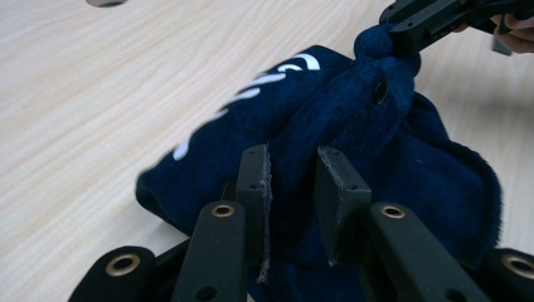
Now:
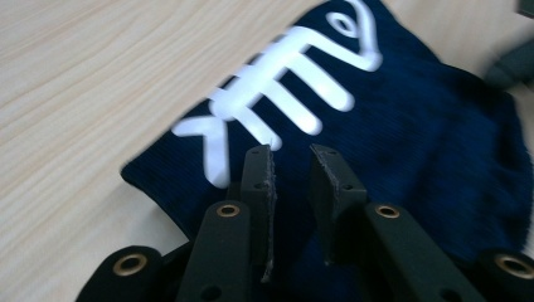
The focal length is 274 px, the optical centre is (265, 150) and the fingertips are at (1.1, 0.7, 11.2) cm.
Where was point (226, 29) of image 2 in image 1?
[235, 72]
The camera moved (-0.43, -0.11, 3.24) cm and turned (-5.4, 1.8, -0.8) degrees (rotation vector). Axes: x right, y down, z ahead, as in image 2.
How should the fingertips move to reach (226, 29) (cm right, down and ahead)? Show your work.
Same point in image 1: (235, 72)
Lens distortion: small, but the point shifts too little to triangulate reliably
Depth by eye ≈ 22.6 cm
Right of the camera = (x − centre x) × depth ÷ focal length = (226 − 265) × 22.6 ÷ 274 = -3.2 cm
Down from the camera = (y − centre y) × depth ÷ focal length = (29 − 150) × 22.6 ÷ 274 = -10.0 cm
From the fingertips = (right, down, depth) − fingertips = (-3.2, -10.0, 22.6) − (1.1, 0.7, 11.2) = (-4.3, -10.7, 11.4) cm
Between the fingers? no
